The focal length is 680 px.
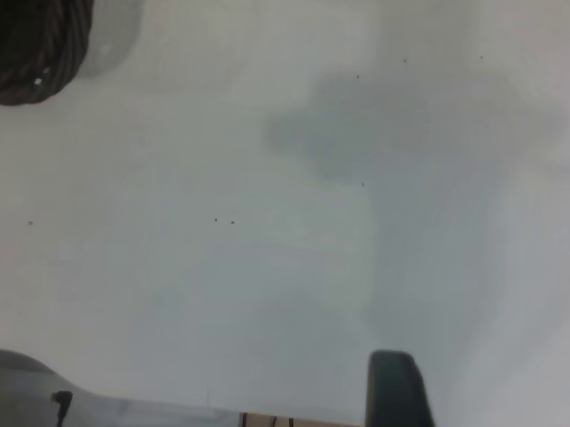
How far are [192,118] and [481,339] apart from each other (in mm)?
221

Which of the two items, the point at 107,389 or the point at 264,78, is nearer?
the point at 264,78

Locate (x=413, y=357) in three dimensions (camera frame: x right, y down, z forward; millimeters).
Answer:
(80, 90, 427)

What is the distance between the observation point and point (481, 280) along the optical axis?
413mm

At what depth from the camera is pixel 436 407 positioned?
0.44 metres

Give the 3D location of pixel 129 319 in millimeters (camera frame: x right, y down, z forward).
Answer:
(-95, 65, 416)

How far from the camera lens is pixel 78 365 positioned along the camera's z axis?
0.42m

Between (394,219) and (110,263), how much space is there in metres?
0.17

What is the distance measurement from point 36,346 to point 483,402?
11.12 inches

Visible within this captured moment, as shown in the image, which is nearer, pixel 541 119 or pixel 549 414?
pixel 541 119

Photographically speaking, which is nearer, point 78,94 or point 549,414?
point 78,94

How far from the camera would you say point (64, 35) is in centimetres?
27.9

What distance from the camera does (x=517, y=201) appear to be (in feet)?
1.31

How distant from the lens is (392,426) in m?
0.10

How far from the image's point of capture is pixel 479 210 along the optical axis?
1.314 feet

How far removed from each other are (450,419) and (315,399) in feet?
0.29

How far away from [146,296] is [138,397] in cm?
7.1

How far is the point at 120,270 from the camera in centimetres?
40.6

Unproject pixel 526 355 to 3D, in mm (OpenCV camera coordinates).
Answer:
(149, 88, 428)

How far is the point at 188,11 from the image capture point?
0.37m
